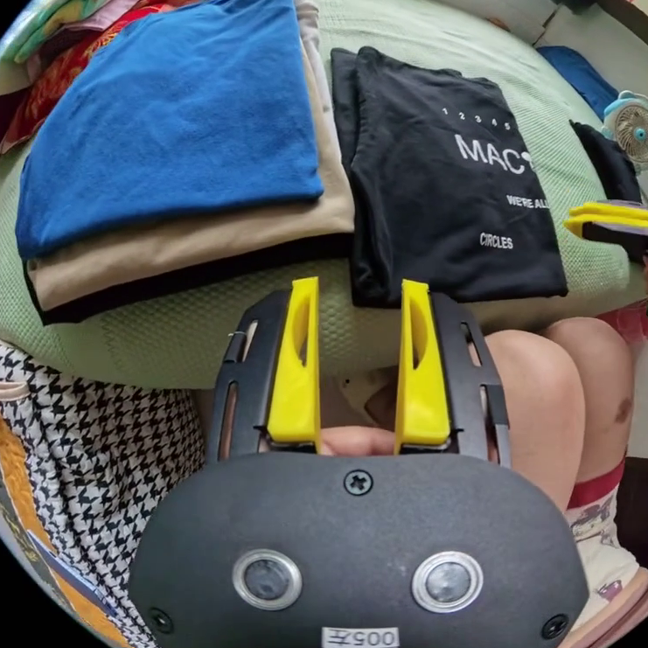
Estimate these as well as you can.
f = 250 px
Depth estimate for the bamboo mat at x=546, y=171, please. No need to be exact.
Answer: I'd need a view that shows the bamboo mat, and this one doesn't.
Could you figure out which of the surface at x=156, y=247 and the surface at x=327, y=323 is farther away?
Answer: The farther one is the surface at x=327, y=323.
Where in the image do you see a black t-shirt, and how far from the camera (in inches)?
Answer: x=446, y=184, 9in
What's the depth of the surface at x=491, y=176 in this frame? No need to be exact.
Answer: I'd estimate 9in.
